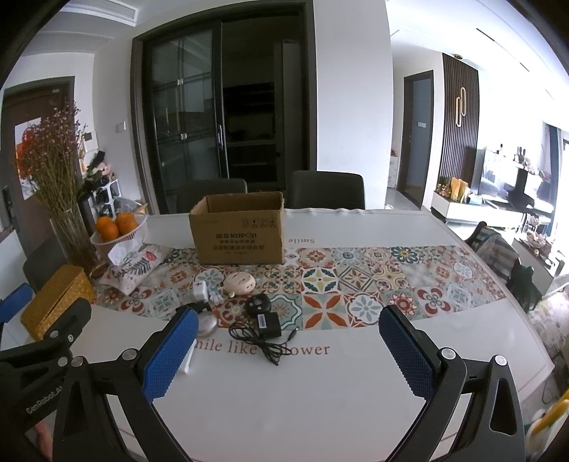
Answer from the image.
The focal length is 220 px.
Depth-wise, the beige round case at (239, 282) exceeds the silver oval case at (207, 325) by nine centimetres.
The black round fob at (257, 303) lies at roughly forty-two centimetres from the camera.
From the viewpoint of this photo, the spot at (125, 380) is five centimetres away.
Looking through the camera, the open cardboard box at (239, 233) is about fifty-two centimetres away.
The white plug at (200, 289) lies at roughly forty-three centimetres from the camera.
